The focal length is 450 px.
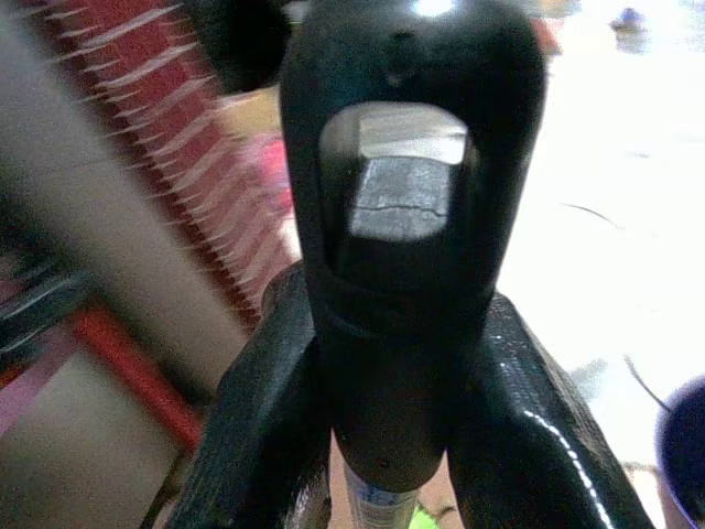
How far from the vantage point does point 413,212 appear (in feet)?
0.211

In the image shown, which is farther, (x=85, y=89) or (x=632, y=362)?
(x=632, y=362)

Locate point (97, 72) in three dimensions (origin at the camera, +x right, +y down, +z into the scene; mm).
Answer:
(-309, -229, 547)

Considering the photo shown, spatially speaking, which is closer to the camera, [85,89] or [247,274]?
[85,89]

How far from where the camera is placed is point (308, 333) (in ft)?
0.217

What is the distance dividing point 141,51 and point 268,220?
1.123 feet

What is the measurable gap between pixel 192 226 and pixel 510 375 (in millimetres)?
679

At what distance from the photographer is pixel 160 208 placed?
0.675 metres

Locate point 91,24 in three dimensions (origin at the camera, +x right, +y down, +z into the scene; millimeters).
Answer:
(-314, -285, 545)

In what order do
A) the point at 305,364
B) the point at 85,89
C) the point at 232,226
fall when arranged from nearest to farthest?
1. the point at 305,364
2. the point at 85,89
3. the point at 232,226

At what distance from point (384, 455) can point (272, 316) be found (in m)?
0.030

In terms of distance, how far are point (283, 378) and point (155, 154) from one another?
637mm

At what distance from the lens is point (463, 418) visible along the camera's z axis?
64 mm

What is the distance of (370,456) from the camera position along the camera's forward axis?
0.251 ft

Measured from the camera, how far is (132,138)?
599 millimetres

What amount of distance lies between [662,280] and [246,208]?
964mm

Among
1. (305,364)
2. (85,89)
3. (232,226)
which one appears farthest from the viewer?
(232,226)

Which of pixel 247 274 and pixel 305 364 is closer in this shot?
pixel 305 364

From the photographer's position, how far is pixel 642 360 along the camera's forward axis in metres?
0.936

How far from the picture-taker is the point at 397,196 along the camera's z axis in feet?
0.217

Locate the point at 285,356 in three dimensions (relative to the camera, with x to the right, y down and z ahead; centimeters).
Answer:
(-0.9, 1.3, 6.3)

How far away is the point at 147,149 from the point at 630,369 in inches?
38.92

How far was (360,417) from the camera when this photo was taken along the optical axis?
0.221 feet
